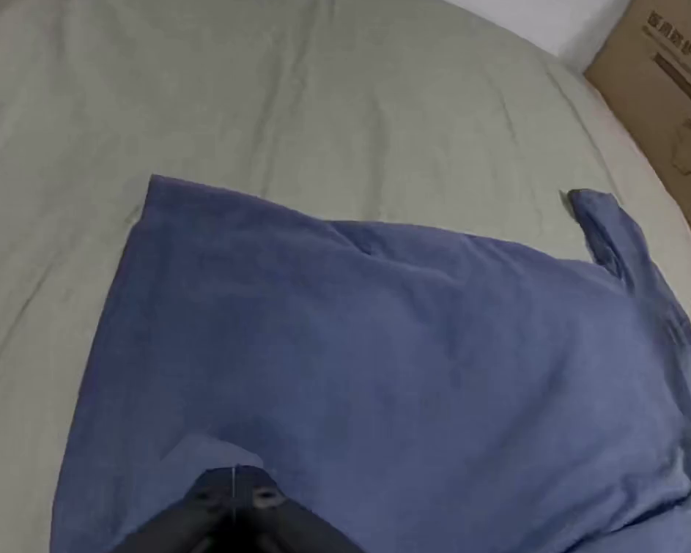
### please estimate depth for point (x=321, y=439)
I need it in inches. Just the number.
7.5

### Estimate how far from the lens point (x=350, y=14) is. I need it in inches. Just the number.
21.6

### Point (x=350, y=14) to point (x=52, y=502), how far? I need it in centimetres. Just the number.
65.9

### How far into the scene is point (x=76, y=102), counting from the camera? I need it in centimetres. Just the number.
26.1

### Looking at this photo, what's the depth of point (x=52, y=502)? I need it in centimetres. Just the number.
12.8

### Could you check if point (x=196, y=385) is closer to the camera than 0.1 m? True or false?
False.

